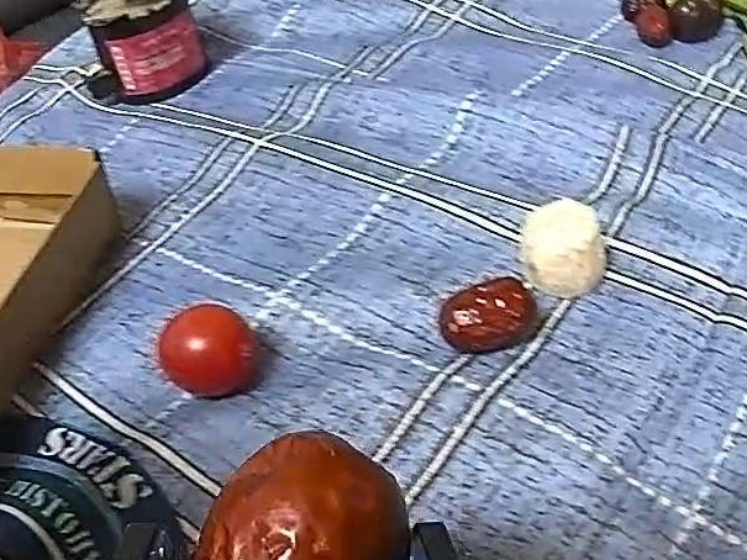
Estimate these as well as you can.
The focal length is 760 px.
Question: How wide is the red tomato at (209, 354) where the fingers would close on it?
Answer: 1.3 inches

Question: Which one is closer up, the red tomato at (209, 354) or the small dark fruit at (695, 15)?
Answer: the red tomato

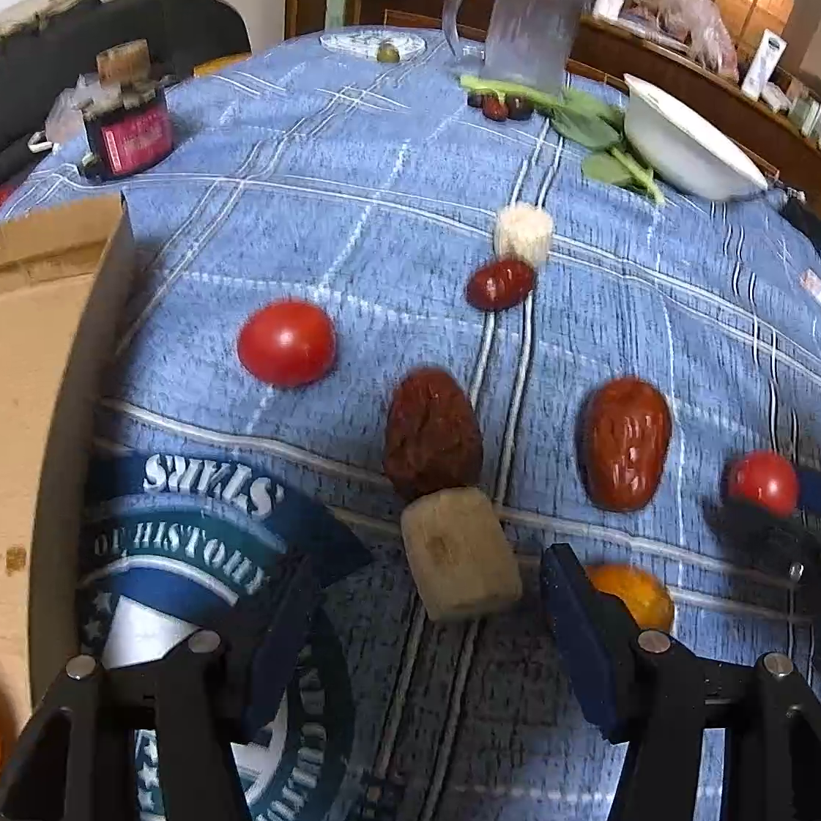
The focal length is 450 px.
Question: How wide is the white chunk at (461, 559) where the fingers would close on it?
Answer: 1.0 inches

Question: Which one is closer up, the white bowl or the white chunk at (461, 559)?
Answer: the white chunk

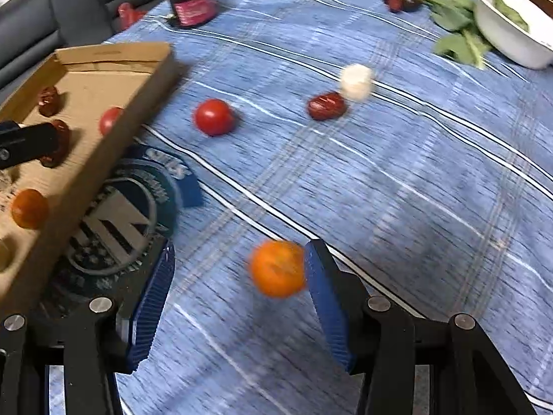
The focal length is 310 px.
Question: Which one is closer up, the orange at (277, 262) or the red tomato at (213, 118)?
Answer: the orange

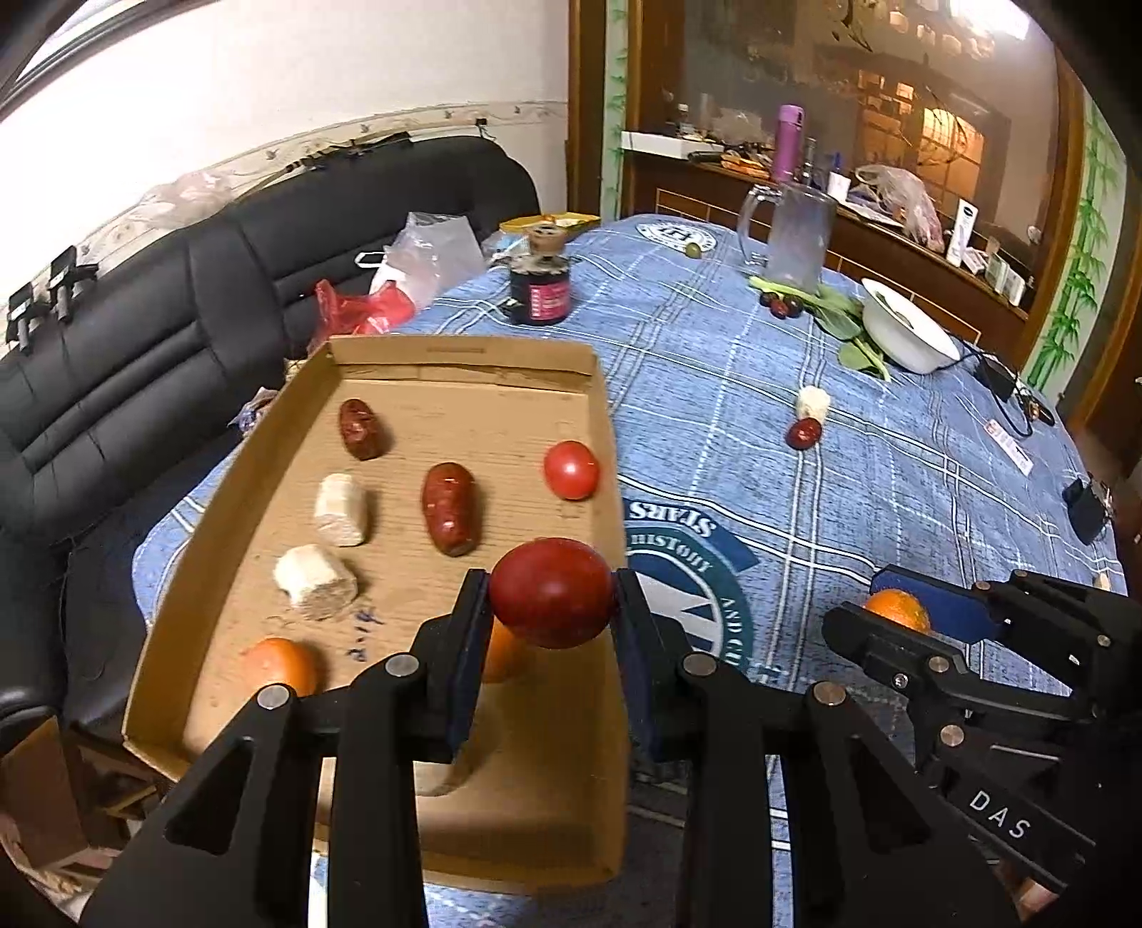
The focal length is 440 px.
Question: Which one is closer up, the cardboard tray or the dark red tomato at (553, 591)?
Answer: the dark red tomato

